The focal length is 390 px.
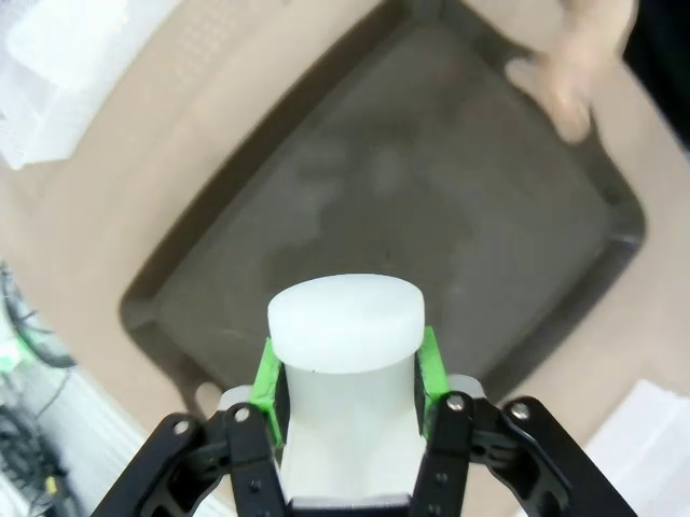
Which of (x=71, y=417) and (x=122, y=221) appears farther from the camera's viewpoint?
(x=71, y=417)

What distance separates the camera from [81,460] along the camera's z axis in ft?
1.787

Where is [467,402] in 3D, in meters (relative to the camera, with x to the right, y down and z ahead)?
(0.035, 0.039, 0.105)

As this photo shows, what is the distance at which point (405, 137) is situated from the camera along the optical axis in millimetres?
284

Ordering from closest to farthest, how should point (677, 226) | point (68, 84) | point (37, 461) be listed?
point (68, 84)
point (677, 226)
point (37, 461)

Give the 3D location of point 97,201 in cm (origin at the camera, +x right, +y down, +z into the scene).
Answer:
(-23.0, -6.2, 30.9)

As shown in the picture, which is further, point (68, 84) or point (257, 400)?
point (68, 84)

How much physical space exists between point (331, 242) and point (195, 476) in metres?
0.222

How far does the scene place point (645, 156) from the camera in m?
0.277

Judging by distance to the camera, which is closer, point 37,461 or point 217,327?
point 217,327

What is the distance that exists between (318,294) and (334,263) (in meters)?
0.168

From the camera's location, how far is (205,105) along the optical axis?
291mm

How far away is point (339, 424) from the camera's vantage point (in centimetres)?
12.0

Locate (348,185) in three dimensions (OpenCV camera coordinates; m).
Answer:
(0.002, -0.062, 0.292)

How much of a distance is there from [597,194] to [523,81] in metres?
0.114

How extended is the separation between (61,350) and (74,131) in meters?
0.388

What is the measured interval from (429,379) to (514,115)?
0.810ft

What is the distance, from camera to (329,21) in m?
0.275

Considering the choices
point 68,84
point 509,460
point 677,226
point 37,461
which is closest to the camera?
point 509,460

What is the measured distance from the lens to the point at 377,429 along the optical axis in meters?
0.122

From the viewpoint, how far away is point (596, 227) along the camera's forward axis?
0.286 metres

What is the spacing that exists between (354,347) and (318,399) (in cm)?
2.2

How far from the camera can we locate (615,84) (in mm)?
268
